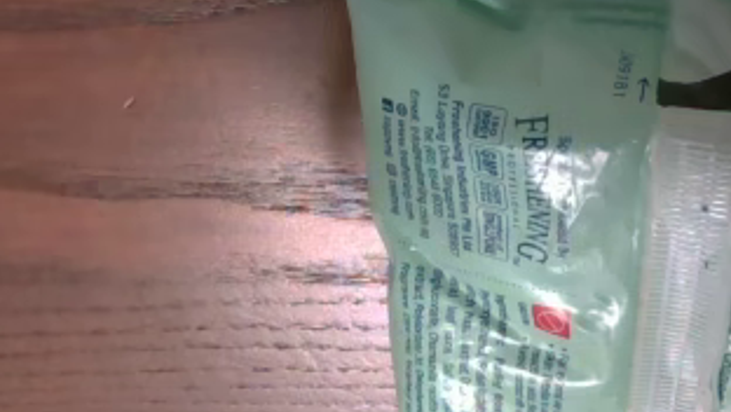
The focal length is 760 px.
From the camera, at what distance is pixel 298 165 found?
134mm

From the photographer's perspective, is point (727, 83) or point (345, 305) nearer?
point (727, 83)

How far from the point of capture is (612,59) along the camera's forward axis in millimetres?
81

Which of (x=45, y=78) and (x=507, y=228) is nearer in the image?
(x=507, y=228)

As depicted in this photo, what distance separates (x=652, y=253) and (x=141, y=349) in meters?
0.110

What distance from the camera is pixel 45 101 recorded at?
14.0 cm

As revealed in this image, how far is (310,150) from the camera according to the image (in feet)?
0.434

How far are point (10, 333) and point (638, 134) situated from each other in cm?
13.7

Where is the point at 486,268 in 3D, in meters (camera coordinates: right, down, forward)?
(0.016, 0.008, 0.098)

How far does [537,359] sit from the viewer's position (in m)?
0.102

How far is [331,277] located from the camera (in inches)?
5.63

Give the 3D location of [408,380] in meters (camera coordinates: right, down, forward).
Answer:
(0.007, 0.026, 0.115)

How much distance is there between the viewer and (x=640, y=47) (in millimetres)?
80

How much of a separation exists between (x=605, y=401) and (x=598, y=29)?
0.052 meters

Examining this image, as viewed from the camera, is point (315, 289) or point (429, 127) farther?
point (315, 289)

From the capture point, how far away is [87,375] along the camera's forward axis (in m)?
0.169
